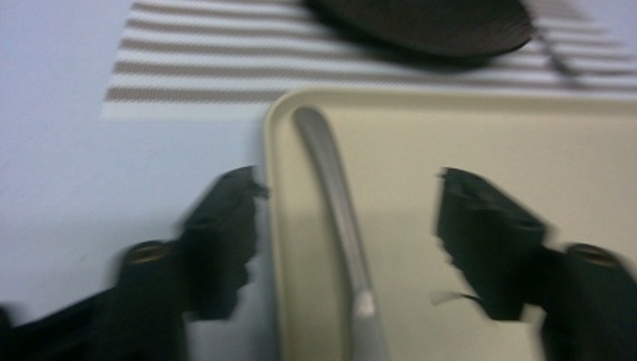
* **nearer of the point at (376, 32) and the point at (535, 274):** The point at (535, 274).
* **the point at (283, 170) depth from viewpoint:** 16.2 centimetres.
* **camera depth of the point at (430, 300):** 13.9 centimetres.
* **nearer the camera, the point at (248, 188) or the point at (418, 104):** The point at (248, 188).
